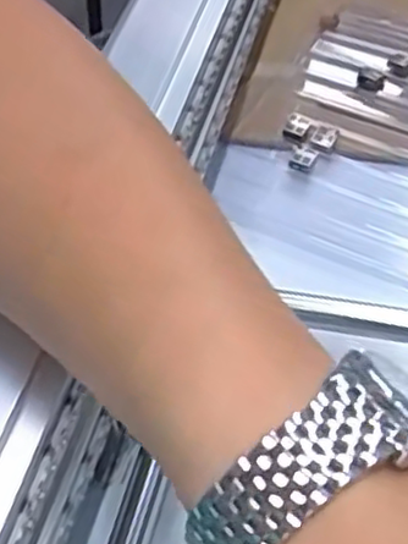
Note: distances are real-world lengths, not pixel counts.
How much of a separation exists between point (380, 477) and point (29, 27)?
0.621 feet

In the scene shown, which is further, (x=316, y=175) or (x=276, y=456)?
(x=316, y=175)

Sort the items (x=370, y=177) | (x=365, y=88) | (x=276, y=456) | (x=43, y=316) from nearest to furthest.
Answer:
(x=276, y=456)
(x=43, y=316)
(x=370, y=177)
(x=365, y=88)

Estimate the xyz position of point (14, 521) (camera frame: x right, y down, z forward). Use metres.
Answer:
(-0.056, 0.074, 0.239)

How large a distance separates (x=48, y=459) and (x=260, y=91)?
12.79 inches

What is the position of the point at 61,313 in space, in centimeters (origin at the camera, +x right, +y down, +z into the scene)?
(-3.9, 1.2, 22.4)

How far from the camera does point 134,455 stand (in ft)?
1.195

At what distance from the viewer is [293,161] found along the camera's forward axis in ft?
1.544

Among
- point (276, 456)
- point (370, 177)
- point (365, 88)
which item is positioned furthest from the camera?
point (365, 88)

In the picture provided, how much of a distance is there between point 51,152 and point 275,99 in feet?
0.965

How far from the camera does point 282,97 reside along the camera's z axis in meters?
0.507

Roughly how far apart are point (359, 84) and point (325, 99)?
0.080 ft

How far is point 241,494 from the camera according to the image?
0.174 meters

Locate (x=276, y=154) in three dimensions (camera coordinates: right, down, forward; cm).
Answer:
(4.4, -6.9, 47.8)

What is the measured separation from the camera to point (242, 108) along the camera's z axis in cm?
50.4

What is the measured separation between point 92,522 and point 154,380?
19.2 cm

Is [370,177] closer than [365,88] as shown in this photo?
Yes

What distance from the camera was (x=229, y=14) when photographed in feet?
1.317

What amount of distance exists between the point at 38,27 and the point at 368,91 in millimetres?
285

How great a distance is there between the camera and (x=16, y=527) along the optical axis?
239mm

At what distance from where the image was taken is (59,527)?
26.9 cm

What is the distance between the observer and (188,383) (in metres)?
0.179
